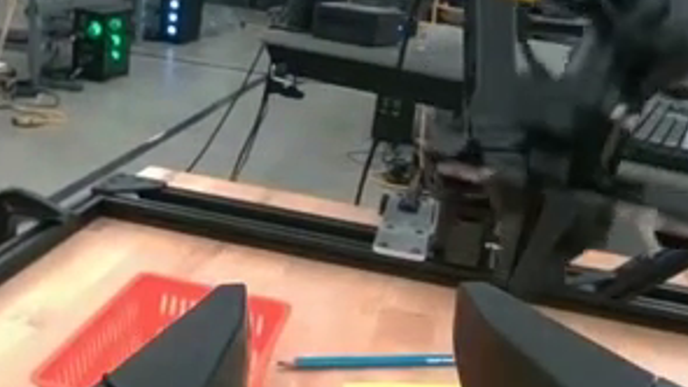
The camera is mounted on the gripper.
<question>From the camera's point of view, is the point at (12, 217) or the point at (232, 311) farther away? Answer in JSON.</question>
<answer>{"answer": "point at (12, 217)"}</answer>
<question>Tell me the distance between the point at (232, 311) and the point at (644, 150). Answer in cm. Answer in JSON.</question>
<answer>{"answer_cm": 98.8}</answer>
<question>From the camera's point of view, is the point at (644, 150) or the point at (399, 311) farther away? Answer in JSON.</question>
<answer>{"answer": "point at (644, 150)"}</answer>
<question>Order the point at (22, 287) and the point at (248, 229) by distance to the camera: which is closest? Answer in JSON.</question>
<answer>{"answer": "point at (22, 287)"}</answer>
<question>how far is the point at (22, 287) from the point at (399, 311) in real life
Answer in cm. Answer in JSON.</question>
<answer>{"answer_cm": 31.7}</answer>
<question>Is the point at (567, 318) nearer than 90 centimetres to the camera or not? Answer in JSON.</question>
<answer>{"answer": true}</answer>
